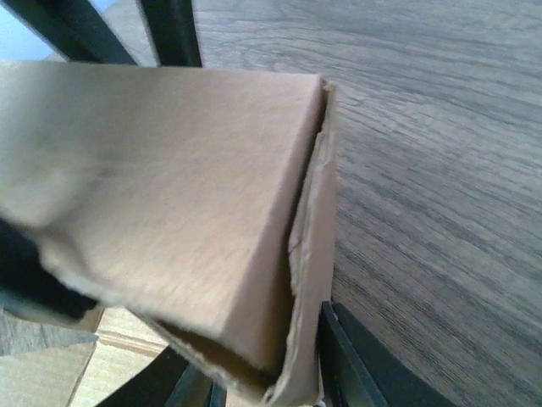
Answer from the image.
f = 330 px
[INFO] the spot at pixel column 395, row 122 z distance from camera: 18.9 cm
[INFO] distance between the spot at pixel column 210, row 111 and the spot at pixel column 107, row 57: 5.4 cm
[INFO] less depth (the spot at pixel column 363, row 390 vs the spot at pixel column 107, row 57): the spot at pixel column 363, row 390
